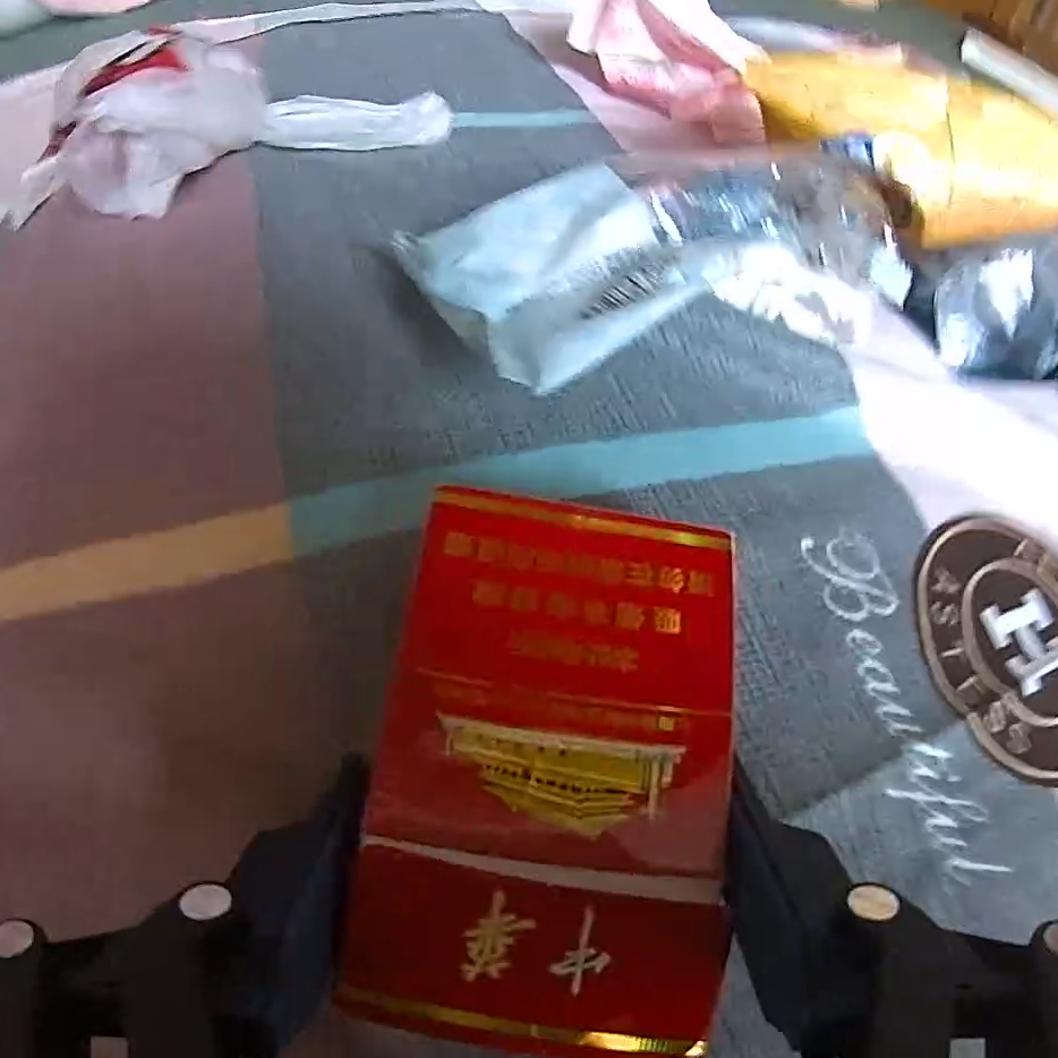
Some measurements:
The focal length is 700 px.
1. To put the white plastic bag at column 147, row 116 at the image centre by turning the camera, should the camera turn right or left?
left
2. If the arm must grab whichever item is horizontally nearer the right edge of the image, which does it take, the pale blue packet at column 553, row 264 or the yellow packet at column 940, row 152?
the yellow packet
